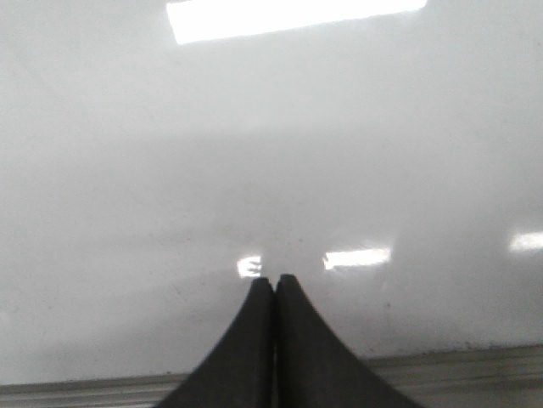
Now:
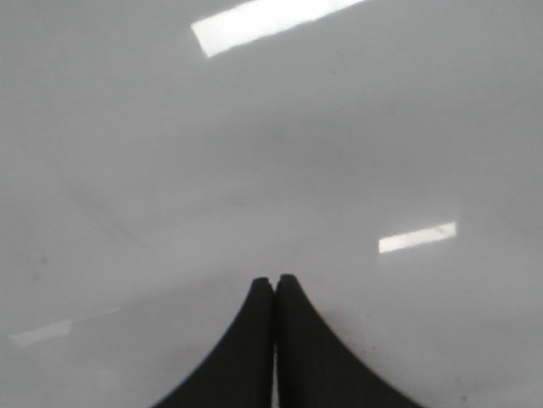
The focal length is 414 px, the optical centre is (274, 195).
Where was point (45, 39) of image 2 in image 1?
out of view
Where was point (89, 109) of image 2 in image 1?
out of view
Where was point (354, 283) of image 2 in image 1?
[290, 176]
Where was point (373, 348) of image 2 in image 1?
[299, 249]
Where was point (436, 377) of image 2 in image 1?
[361, 287]
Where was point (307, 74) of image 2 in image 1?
out of view
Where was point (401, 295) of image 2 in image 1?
[339, 195]
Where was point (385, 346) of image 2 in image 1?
[312, 249]
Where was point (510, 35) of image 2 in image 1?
out of view
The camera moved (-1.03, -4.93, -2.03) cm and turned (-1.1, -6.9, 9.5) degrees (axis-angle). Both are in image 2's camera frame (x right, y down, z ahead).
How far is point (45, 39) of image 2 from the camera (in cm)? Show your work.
In image 1: out of view, so can't triangulate
Depth ≈ 20.0 cm
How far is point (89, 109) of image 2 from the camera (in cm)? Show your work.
In image 1: out of view, so can't triangulate
Depth ≈ 19.5 cm
